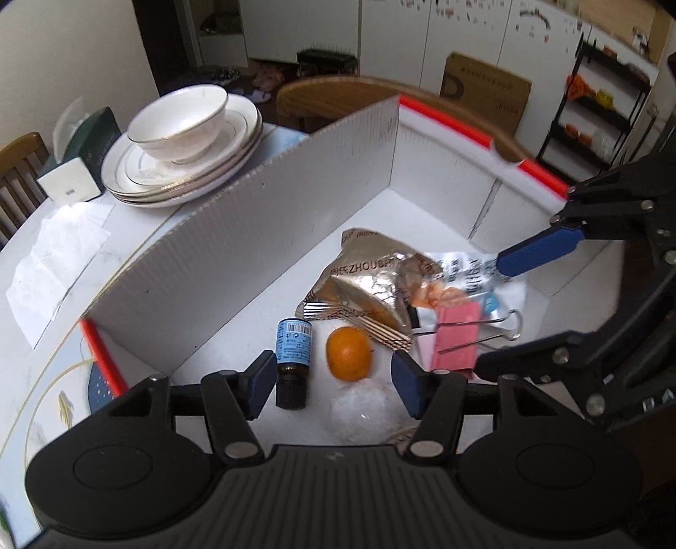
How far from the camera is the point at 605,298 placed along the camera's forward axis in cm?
14.4

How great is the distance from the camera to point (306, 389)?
0.200 m

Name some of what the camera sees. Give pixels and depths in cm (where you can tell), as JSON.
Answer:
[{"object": "blue label", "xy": [293, 359], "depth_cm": 20.1}, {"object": "white printed packet", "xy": [478, 270], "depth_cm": 22.9}, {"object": "tissue box", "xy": [85, 161], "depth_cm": 28.5}, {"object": "clear plastic wad", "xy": [363, 408]}, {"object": "gold foil snack bag", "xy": [368, 283], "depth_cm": 21.4}, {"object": "white corrugated box", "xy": [271, 220], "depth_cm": 21.1}]

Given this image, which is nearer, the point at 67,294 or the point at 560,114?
the point at 67,294

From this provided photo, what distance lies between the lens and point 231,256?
0.657 ft

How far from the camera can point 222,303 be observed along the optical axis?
0.221 metres

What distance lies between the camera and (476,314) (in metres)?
0.209

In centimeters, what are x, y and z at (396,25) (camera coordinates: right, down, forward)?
(34.3, -141.0, 129.0)

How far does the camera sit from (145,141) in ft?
0.788

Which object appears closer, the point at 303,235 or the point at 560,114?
the point at 303,235

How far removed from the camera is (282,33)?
1.673 metres

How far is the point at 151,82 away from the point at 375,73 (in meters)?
1.306

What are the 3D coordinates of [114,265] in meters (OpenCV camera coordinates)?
(-0.232, -0.016, 0.274)

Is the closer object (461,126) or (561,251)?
(561,251)

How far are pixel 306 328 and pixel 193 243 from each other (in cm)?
9.5

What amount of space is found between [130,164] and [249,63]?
7.976ft

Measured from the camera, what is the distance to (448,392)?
86mm

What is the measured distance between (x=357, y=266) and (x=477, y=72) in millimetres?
1560
